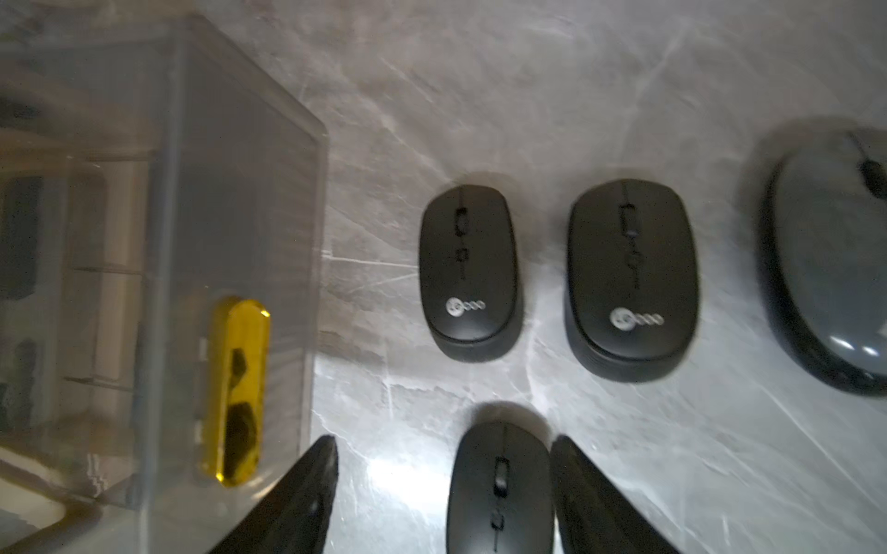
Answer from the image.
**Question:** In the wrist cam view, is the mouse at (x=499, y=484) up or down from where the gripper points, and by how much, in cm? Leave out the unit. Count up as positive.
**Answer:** -8.3

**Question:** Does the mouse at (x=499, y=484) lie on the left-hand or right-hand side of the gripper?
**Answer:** right

